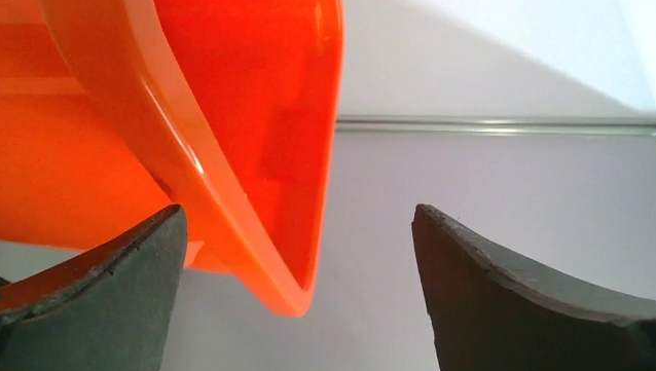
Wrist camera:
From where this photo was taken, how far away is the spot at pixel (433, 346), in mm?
Somewhere near 838 millimetres.
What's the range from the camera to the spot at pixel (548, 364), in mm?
Roughly 71 millimetres from the viewpoint.
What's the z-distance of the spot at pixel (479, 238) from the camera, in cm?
Its depth is about 11.4 centimetres.
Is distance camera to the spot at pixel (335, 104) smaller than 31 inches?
yep
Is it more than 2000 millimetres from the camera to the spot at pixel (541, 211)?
nope
